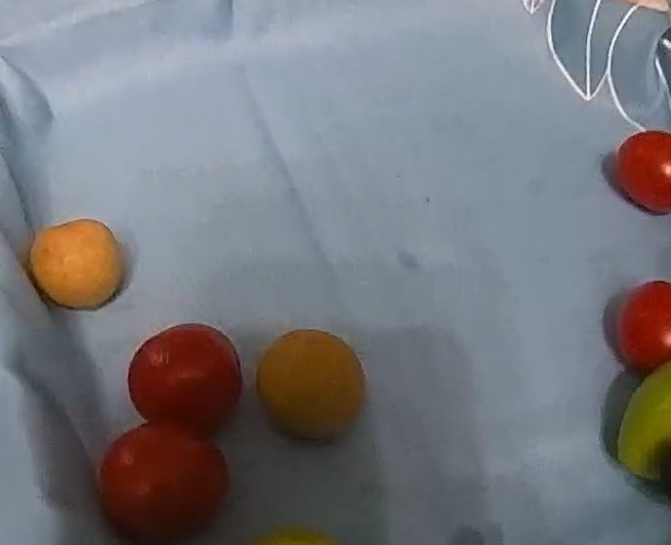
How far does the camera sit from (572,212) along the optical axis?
8.33 inches

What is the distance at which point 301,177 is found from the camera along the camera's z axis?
0.695 feet

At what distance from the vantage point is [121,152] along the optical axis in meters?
0.216

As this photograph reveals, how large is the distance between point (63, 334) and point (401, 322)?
3.70 inches

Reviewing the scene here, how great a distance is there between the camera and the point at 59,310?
0.546 feet

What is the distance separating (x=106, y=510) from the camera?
0.119 metres

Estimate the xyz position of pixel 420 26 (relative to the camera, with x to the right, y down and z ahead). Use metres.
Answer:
(0.038, -0.116, 0.276)

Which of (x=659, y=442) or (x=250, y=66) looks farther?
(x=250, y=66)

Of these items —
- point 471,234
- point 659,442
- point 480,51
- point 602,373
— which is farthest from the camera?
point 480,51

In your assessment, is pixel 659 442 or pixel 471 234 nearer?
pixel 659 442

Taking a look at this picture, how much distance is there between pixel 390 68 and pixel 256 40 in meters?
0.058

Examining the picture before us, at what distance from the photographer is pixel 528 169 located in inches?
8.83

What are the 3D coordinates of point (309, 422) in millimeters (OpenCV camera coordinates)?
(-6, 34, 141)

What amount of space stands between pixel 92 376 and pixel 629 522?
146 mm

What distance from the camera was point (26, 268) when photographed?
15.8 cm

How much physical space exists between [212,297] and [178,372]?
41 millimetres

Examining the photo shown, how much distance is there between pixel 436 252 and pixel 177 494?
0.110 m

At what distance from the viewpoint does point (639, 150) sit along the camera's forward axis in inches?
8.20

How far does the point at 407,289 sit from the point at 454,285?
1.5 centimetres

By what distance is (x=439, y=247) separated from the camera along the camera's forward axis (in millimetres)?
196

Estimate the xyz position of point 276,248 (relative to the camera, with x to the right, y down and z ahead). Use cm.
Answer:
(-1.8, -0.8, 19.1)

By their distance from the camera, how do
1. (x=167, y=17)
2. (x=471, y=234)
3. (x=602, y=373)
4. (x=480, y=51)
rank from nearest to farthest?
(x=602, y=373) → (x=471, y=234) → (x=167, y=17) → (x=480, y=51)

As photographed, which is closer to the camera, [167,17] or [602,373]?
[602,373]
